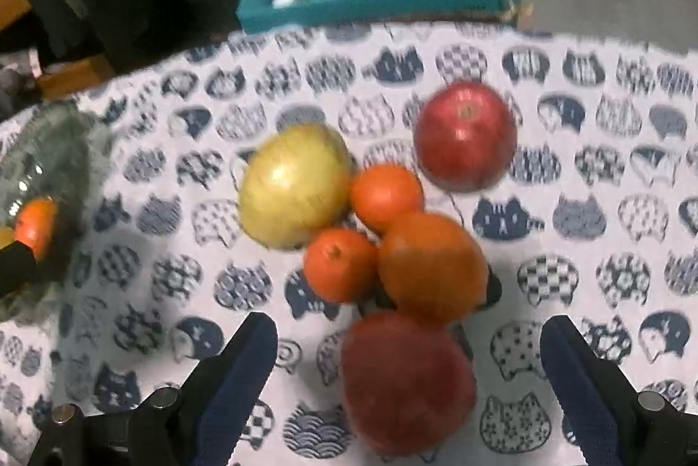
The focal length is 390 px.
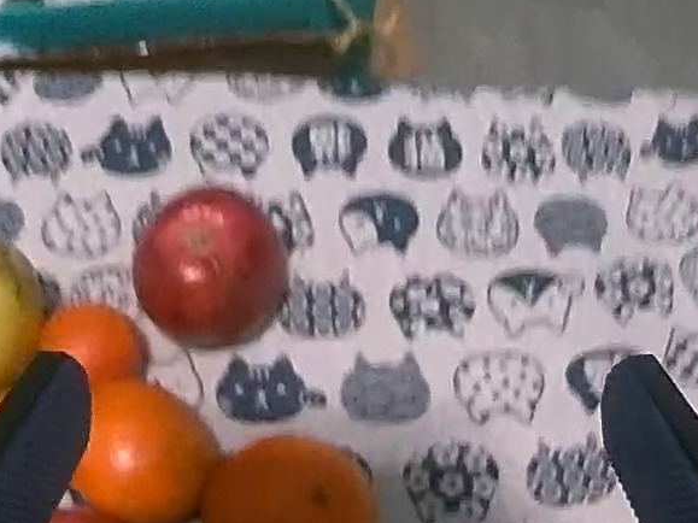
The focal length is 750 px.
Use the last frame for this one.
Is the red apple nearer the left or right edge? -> left
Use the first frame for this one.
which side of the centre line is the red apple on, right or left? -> right
